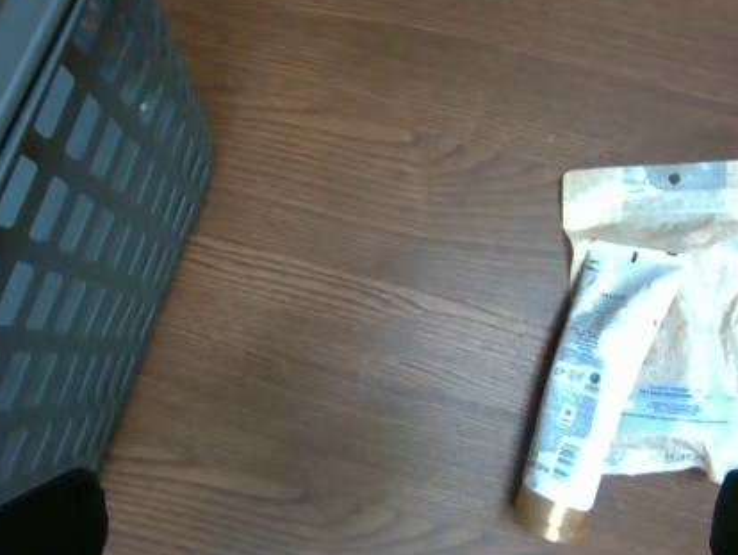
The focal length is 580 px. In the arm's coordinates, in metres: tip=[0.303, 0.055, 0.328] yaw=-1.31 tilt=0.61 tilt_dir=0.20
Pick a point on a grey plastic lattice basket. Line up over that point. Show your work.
Grey plastic lattice basket: at (20, 136)
Spot straight below the gripper: (379, 414)
Error right in the image ≈ -0.123 m
Error up in the image ≈ 0.099 m
Image right, in the arm's axes = (cos(yaw), sin(yaw)) = (cos(-1.31), sin(-1.31)) = (0.258, -0.966)
Image up, in the arm's axes = (-sin(yaw), cos(yaw)) = (0.966, 0.258)
Move = error right × image right + error up × image up = -0.123 × (0.258, -0.966) + 0.099 × (0.966, 0.258) = (0.064, 0.144) m
Target = tip + move = (0.303, 0.055) + (0.064, 0.144) = (0.367, 0.199) m
Distance to move = √(0.064² + 0.144²) = 0.158 m
Already lined up (within 0.02 m)? 0.158 ≥ 0.02, so no
